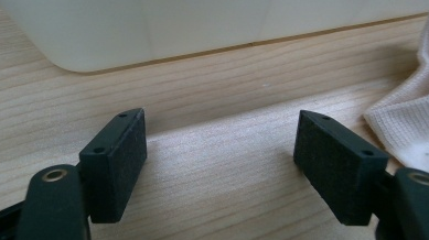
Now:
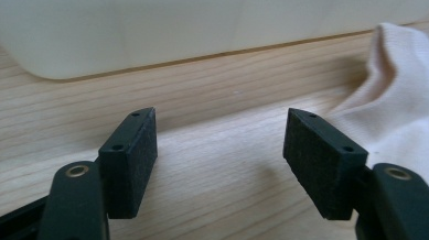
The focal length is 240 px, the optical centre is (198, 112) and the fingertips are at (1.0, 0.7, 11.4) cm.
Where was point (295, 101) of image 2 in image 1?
[330, 95]
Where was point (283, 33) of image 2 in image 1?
[318, 21]
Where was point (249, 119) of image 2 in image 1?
[279, 114]
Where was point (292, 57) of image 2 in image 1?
[327, 47]
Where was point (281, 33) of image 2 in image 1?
[316, 21]
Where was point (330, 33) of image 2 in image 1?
[371, 19]
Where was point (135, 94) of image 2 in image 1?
[159, 86]
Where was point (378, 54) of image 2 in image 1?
out of view
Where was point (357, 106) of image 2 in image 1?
[404, 101]
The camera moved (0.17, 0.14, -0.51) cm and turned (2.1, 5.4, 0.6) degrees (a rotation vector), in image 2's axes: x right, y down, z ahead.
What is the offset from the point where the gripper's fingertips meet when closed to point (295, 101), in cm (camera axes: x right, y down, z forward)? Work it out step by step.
Match in image 1: (330, 95)
Lens distortion: small
Corrected for the turn = (330, 95) rotated by (-2.1, -5.4, -0.6) degrees = (302, 103)
Shift in x = 302 - 295 = 7 px, too small to triangulate
Depth by eye ≈ 13.4 cm
Right of the camera = (x - centre x) · depth / focal length = (295 - 198) · 13.4 / 240 = 5.4 cm
Down from the camera = (y - centre y) · depth / focal length = (101 - 112) · 13.4 / 240 = -0.6 cm
From the fingertips = (right, down, depth) - fingertips = (5.4, -0.6, 13.4) - (1.0, 0.7, 11.4) = (4.4, -1.3, 2.0) cm
Between the fingers? no
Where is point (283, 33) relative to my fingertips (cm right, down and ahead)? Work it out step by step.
Match in image 1: (318, 21)
Lens distortion: small
Corrected for the turn = (318, 21) rotated by (-2.1, -5.4, -0.6) degrees = (289, 33)
Shift in x = 289 - 283 = 6 px, too small to triangulate
Depth by eye ≈ 14.3 cm
Right of the camera = (x - centre x) · depth / focal length = (283 - 198) · 14.3 / 240 = 5.1 cm
Down from the camera = (y - centre y) · depth / focal length = (33 - 112) · 14.3 / 240 = -4.7 cm
From the fingertips = (right, down, depth) - fingertips = (5.1, -4.7, 14.3) - (1.0, 0.7, 11.4) = (4.1, -5.4, 2.9) cm
Between the fingers? no
